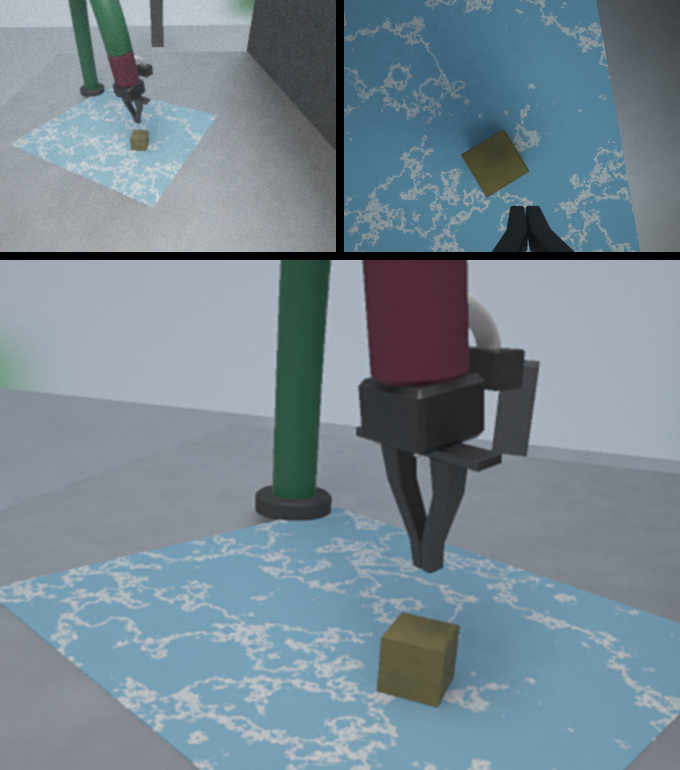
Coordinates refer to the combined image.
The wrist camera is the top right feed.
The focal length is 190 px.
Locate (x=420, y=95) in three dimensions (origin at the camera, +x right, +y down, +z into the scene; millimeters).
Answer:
(-95, -32, 192)

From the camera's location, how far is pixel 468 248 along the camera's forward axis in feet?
0.622

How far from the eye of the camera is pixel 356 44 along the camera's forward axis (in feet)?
0.626

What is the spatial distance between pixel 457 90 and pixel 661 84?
22.1 centimetres

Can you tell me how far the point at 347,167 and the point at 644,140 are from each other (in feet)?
1.018

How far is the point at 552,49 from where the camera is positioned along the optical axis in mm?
199

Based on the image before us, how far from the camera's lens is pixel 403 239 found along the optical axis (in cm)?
18.7

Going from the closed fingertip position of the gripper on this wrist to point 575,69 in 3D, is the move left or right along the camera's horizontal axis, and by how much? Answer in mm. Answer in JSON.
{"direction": "right", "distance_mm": 61}

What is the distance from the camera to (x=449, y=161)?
0.627ft

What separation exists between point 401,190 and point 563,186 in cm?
16.6

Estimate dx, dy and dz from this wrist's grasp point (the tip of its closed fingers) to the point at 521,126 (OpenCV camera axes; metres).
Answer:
(0.003, -0.047, 0.097)

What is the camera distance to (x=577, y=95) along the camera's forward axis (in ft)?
0.651

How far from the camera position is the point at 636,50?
203mm

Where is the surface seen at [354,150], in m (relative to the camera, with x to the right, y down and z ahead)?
(-0.159, 0.025, 0.188)

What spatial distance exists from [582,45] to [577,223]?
0.189m

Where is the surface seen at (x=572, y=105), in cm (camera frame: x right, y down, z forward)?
(6.4, -2.2, 19.8)

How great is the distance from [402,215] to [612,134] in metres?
0.233

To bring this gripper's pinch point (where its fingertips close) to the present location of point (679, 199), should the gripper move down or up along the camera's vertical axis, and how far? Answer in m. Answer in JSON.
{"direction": "down", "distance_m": 0.032}

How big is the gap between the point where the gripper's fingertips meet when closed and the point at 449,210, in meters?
0.122

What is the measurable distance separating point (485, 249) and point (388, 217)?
103mm

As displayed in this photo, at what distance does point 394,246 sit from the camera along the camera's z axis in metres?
0.187

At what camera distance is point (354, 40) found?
0.626 feet
